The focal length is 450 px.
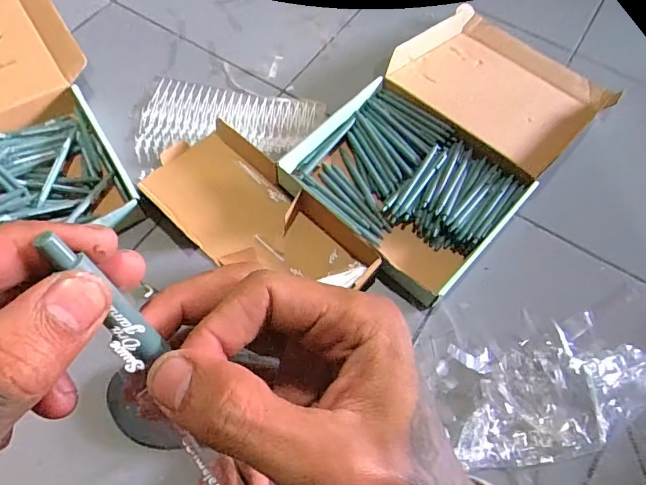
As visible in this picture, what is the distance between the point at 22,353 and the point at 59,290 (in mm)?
18

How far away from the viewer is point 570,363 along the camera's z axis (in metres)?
0.558

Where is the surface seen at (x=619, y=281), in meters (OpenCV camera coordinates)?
(0.393, 0.051, 0.593)

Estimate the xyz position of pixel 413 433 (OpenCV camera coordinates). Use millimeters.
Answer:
(29, 61, 143)

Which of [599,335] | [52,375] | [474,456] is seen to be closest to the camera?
[52,375]

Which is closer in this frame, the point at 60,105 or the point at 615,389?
the point at 615,389

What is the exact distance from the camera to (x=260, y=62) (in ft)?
2.589

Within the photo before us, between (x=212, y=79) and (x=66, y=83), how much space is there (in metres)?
0.224

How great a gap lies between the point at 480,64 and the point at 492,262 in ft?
1.214

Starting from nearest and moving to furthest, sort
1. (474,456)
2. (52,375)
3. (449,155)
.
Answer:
(52,375)
(474,456)
(449,155)

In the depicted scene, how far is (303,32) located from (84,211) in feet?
1.611

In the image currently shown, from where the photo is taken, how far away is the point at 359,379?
0.148 m

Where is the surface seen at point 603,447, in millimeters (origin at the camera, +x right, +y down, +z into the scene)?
(331, 240, 526)

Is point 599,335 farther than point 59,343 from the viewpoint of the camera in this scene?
Yes

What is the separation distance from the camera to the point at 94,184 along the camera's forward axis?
0.664 metres

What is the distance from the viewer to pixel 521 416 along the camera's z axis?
1.780 feet

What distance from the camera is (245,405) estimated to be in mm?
126

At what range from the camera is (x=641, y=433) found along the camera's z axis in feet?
1.713

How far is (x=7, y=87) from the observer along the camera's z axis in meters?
0.688

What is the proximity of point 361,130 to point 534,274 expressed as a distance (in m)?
0.337

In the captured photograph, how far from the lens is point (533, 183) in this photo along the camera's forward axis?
0.652m

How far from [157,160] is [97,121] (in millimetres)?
113
